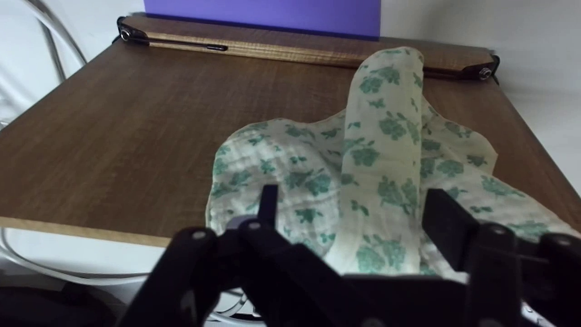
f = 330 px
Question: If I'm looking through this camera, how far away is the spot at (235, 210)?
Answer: 18.2 centimetres

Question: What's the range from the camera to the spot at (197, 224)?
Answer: 18.7 centimetres

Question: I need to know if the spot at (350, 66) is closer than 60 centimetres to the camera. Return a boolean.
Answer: true

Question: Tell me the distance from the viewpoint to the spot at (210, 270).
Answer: 11.0 centimetres

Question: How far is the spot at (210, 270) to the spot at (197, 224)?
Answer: 8.1 centimetres

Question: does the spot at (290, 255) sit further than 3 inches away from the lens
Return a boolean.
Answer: true

